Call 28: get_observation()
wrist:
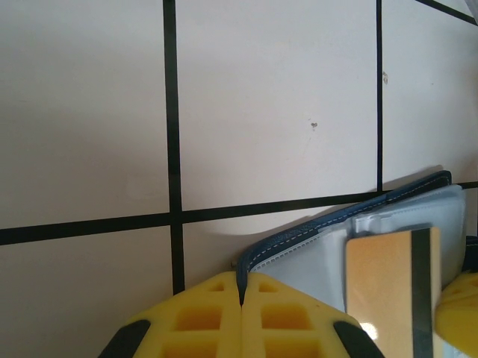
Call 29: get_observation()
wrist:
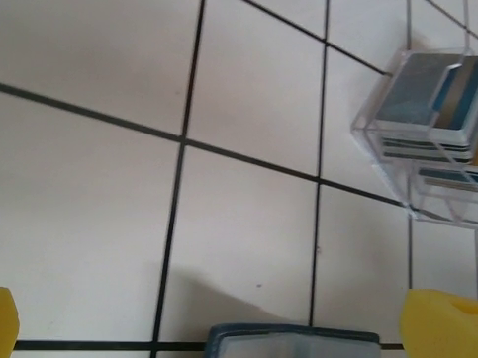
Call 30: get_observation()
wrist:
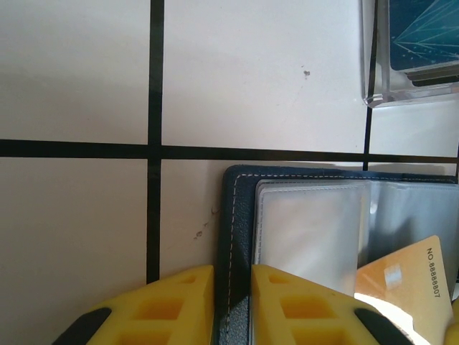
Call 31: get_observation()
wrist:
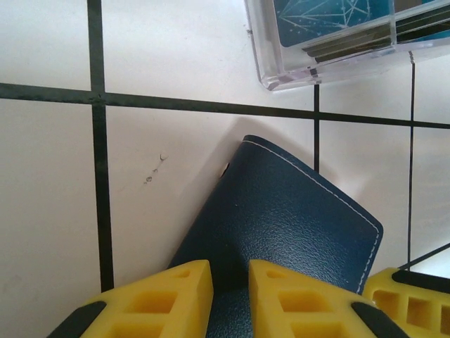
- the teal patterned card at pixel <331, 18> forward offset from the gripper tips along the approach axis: 4 cm.
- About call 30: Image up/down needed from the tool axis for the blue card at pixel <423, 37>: Up.
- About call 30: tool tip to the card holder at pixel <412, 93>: 11 cm.
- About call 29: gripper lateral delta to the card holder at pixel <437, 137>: Right by 15 cm.
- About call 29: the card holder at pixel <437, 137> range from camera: 25 cm.
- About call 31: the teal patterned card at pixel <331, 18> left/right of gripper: Right.
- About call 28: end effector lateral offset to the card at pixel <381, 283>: Right by 6 cm.
